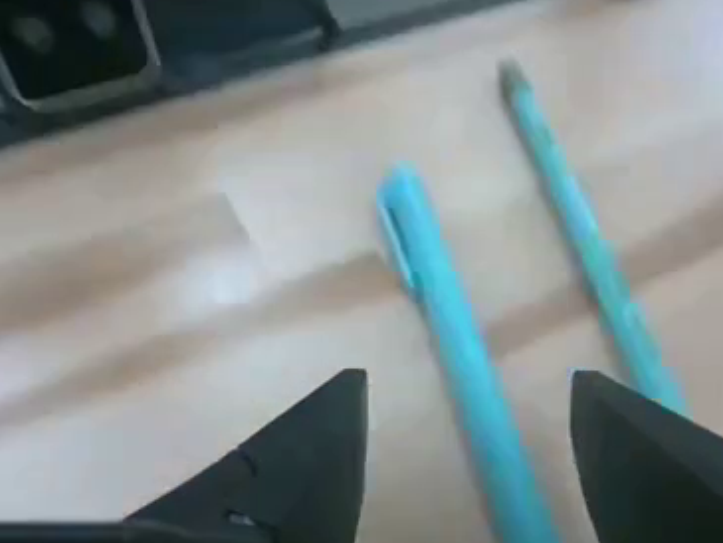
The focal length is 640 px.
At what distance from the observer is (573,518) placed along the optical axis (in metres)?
0.11

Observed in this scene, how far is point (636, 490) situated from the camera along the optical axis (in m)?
0.08

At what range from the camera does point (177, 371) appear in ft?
0.47

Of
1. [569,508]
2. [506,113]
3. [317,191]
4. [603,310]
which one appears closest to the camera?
[569,508]

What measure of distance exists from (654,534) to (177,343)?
0.11 m

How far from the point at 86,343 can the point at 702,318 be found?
0.460 feet

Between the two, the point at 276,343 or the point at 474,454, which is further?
the point at 276,343

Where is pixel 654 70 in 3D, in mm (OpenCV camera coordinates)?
(102, -70, 217)

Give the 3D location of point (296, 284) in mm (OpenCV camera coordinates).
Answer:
(-16, 3, 157)

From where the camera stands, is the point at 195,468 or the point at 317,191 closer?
the point at 195,468

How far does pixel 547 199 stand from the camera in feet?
0.56

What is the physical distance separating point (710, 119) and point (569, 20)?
0.254 ft

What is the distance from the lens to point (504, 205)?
172 millimetres

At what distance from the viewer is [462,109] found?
20.7cm

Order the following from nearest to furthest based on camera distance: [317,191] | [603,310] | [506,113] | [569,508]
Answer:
[569,508], [603,310], [317,191], [506,113]

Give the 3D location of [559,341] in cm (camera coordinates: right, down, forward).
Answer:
(4.4, 1.6, 13.9)

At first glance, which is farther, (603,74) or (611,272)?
(603,74)

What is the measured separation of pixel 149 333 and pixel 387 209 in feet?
0.22

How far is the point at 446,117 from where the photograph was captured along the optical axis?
204 mm

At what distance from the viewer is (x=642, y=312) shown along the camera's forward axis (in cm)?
14.3

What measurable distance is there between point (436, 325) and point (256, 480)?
80 millimetres

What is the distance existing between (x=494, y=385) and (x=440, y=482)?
0.074ft

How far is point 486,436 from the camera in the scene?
0.12 meters
